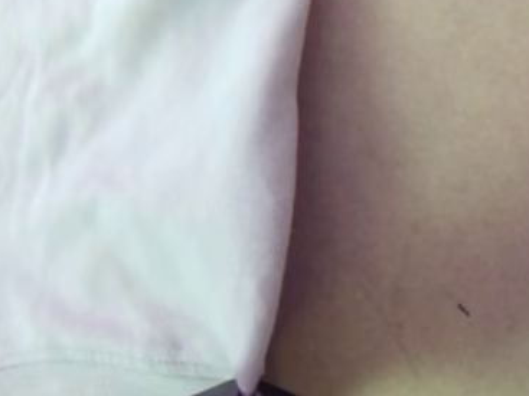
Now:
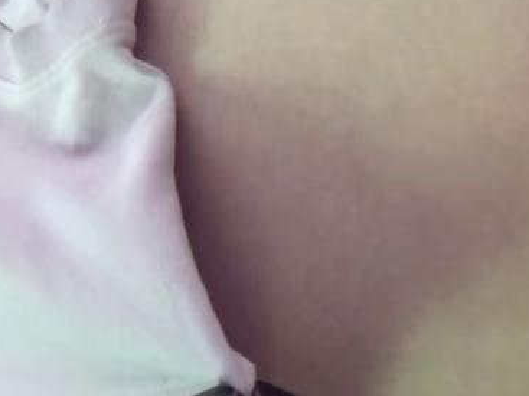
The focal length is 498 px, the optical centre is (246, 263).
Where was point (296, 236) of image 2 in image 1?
out of view
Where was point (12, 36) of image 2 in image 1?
out of view
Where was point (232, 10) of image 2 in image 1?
out of view
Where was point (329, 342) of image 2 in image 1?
out of view
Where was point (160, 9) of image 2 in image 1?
out of view
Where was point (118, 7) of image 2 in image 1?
out of view
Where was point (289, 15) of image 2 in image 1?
out of view
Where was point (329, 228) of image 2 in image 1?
out of view
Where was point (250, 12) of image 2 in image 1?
out of view
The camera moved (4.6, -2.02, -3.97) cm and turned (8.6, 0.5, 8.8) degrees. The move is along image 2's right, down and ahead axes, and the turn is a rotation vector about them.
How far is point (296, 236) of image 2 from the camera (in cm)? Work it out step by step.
Match in image 1: out of view, so can't triangulate
Depth ≈ 13.4 cm
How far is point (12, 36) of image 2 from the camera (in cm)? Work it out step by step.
Match in image 1: out of view, so can't triangulate
Depth ≈ 14.5 cm
